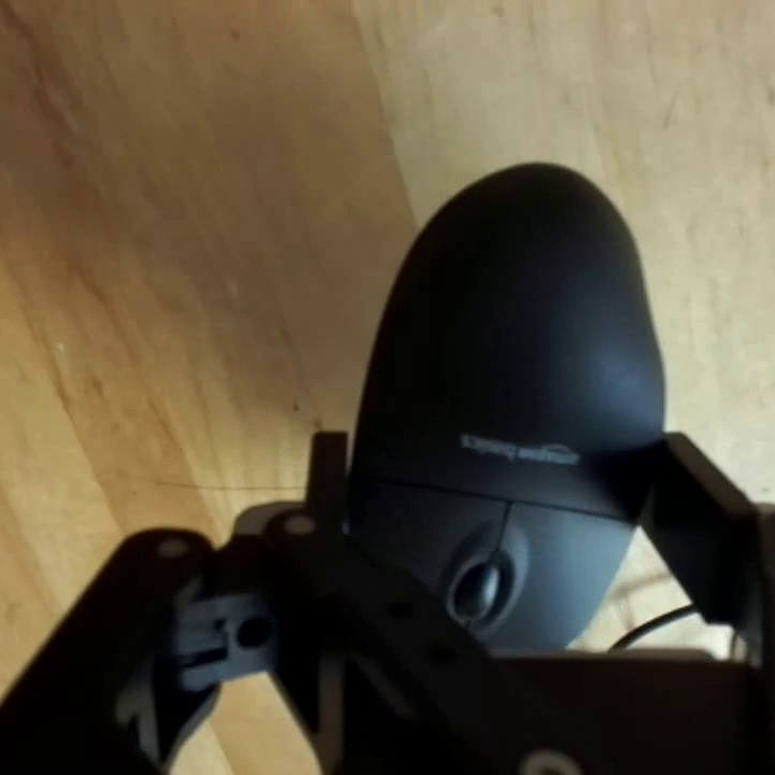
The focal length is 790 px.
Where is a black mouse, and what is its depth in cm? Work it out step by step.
Location: (508, 434)
Endpoints: (370, 367), (660, 440)
Span in pixels = √((660 - 370)² + (440 - 367)²) = 299 px
Actual span ≈ 5.7 cm
Depth = focal length × actual span / span in pixels = 790 × 5.7 / 299 = 15.1 cm
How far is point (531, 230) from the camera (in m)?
0.14
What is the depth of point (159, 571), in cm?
10.8
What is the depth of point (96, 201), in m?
0.21
